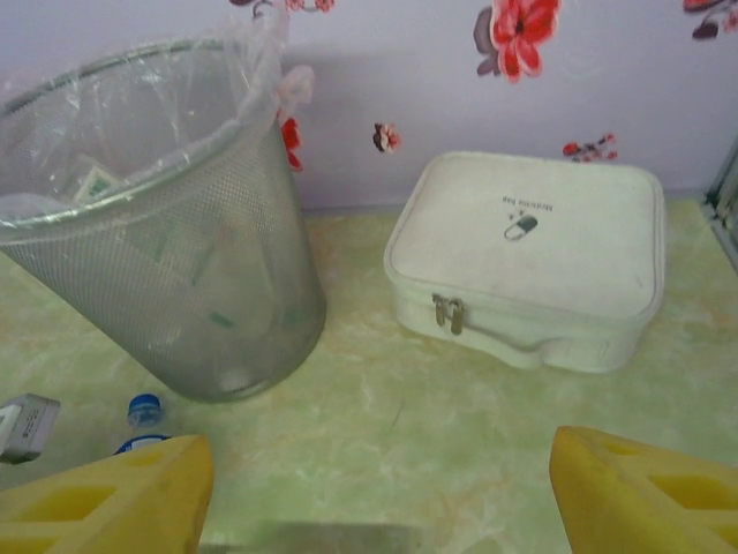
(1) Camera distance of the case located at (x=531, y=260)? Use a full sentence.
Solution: Seen from the camera, the case located at (x=531, y=260) lies at a depth of 42.9 cm.
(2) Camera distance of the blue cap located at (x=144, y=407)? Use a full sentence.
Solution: Seen from the camera, the blue cap located at (x=144, y=407) lies at a depth of 46.0 cm.
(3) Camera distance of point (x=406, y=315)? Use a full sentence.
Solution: Seen from the camera, point (x=406, y=315) lies at a depth of 48.6 cm.
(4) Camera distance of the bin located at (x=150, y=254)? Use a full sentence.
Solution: Seen from the camera, the bin located at (x=150, y=254) lies at a depth of 30.1 cm.
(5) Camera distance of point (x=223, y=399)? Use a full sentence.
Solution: Seen from the camera, point (x=223, y=399) lies at a depth of 47.5 cm.
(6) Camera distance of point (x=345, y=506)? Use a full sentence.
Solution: Seen from the camera, point (x=345, y=506) lies at a depth of 39.3 cm.
